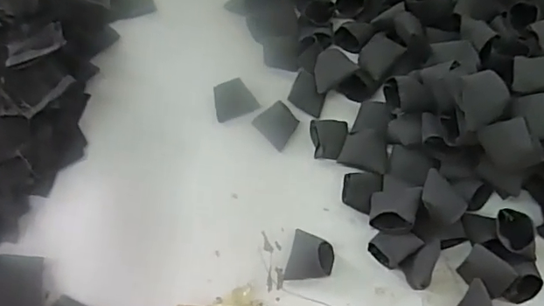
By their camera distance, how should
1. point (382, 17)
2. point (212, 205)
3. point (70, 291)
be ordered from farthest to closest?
point (382, 17) > point (212, 205) > point (70, 291)

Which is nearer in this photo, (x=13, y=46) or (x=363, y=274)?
(x=363, y=274)

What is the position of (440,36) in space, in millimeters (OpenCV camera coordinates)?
(168, -116, 510)

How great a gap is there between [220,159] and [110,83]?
151 millimetres

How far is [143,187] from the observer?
18.63 inches

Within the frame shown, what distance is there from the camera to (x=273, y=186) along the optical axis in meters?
0.467

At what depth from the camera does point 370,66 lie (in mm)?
502

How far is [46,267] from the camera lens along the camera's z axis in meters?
0.428

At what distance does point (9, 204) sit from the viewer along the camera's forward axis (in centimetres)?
44.9

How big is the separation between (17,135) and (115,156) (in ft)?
0.281

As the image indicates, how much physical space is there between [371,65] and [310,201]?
15.1 centimetres

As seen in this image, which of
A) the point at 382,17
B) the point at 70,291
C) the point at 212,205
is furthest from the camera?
the point at 382,17

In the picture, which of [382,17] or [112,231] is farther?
[382,17]

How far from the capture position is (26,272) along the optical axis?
0.421 meters

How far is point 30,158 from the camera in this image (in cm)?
46.2

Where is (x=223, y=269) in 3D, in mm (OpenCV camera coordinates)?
(-41, 98, 429)

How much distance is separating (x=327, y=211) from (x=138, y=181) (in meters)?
0.177

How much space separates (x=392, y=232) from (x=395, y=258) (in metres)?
0.023

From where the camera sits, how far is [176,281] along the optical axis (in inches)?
16.72

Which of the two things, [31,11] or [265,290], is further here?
[31,11]

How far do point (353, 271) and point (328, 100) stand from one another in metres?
0.173

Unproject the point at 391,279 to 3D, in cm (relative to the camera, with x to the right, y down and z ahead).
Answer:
(9.7, 10.3, 41.6)

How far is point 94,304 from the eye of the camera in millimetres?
407
